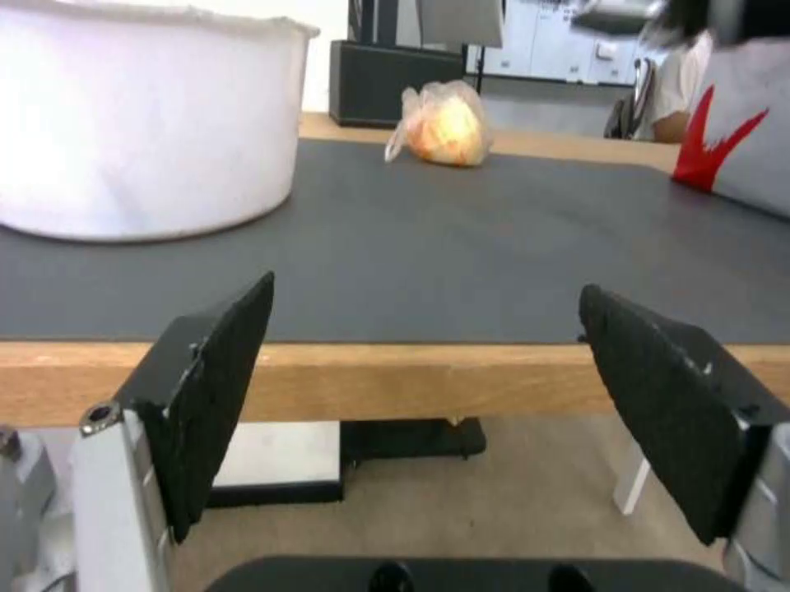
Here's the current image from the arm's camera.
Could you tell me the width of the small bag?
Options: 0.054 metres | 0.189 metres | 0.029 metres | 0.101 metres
0.101 metres

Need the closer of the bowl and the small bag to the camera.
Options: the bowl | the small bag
the bowl

